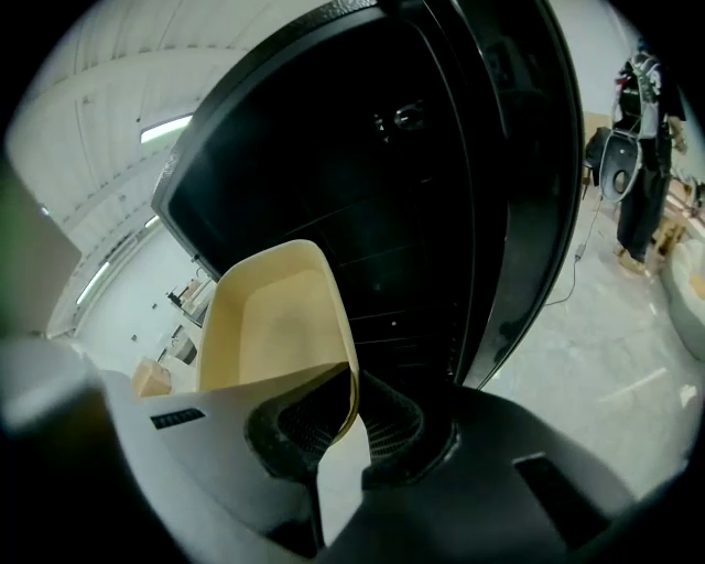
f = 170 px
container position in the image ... (277, 332)
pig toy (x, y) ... not in frame
